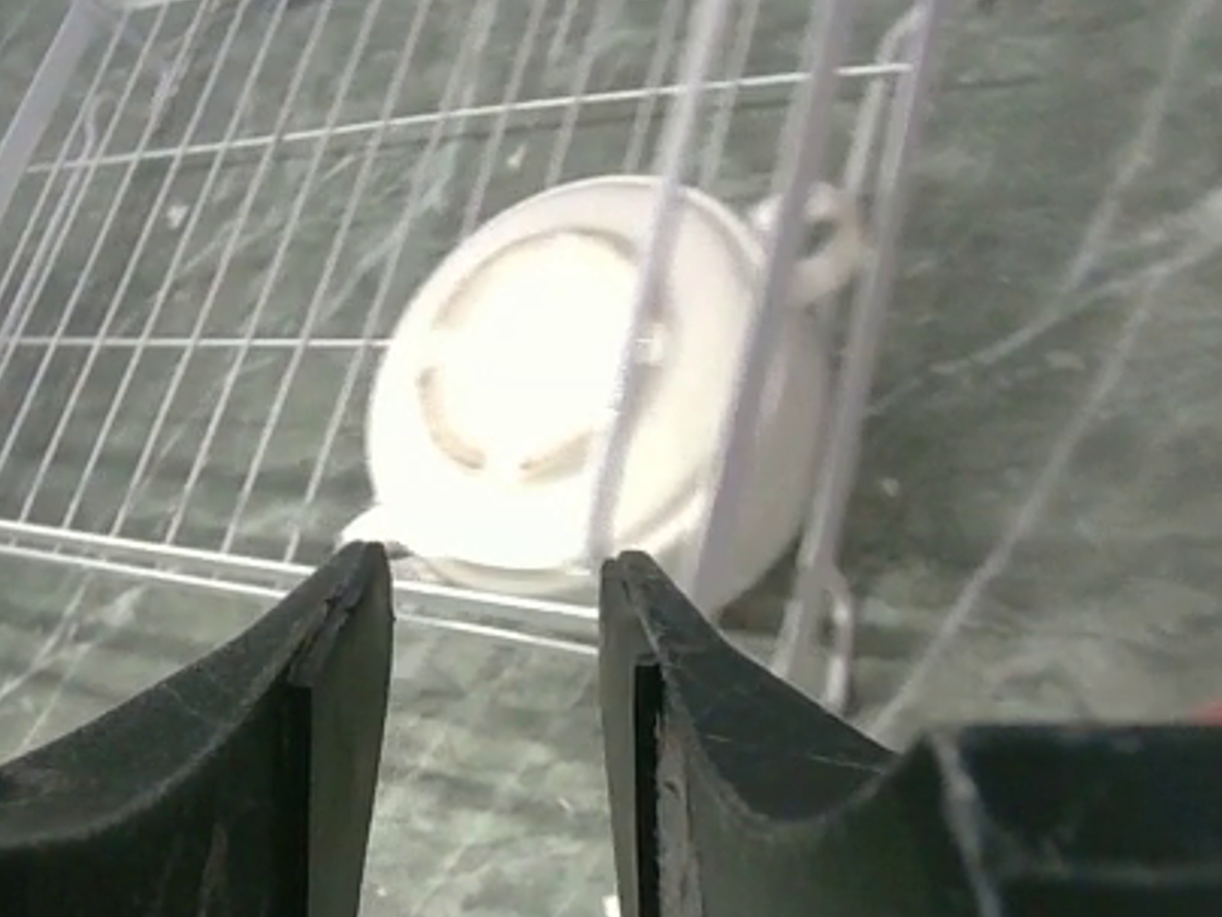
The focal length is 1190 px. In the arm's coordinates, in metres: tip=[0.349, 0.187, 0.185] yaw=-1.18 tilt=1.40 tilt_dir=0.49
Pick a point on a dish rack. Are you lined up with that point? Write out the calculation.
Dish rack: pixel (231, 155)
Where the gripper would land if lowered vertically: (899, 799)
Gap right in the picture ≈ -0.254 m
Gap up in the picture ≈ 0.300 m
Picture right, in the arm's axes = (cos(yaw), sin(yaw)) = (cos(-1.18), sin(-1.18)) = (0.381, -0.925)
Picture up, in the arm's axes = (-sin(yaw), cos(yaw)) = (0.925, 0.381)
Move = gap right × picture right + gap up × picture up = -0.254 × (0.381, -0.925) + 0.300 × (0.925, 0.381) = (0.181, 0.349) m
Goal = tip + move = (0.349, 0.187) + (0.181, 0.349) = (0.530, 0.536) m
Distance to move = √(0.181² + 0.349²) = 0.393 m
Lined up (within 0.02 m)? 0.393 ≥ 0.02, so no
